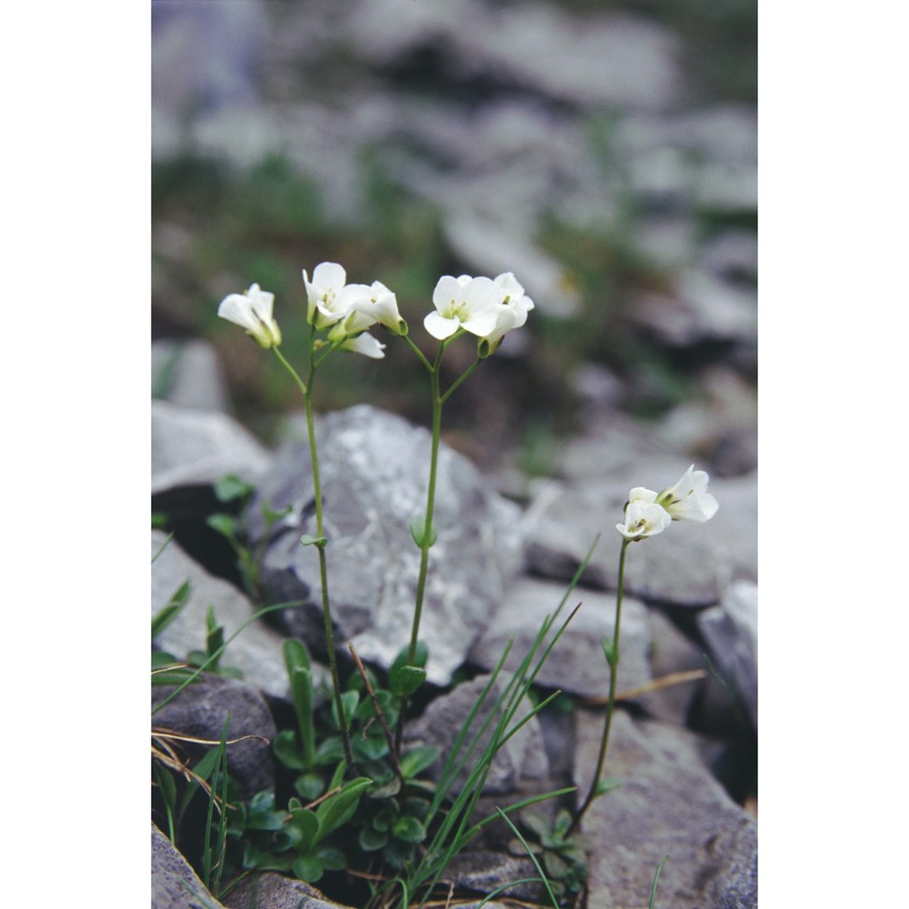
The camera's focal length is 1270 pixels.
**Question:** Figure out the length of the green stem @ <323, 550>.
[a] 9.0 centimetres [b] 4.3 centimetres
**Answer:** [a] 9.0 centimetres

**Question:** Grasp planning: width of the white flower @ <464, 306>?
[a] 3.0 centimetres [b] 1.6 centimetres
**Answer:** [b] 1.6 centimetres

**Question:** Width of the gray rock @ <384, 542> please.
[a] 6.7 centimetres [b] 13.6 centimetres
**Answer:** [a] 6.7 centimetres

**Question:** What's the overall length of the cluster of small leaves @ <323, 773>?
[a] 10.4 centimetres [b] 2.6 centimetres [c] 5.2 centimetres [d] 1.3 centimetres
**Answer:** [c] 5.2 centimetres

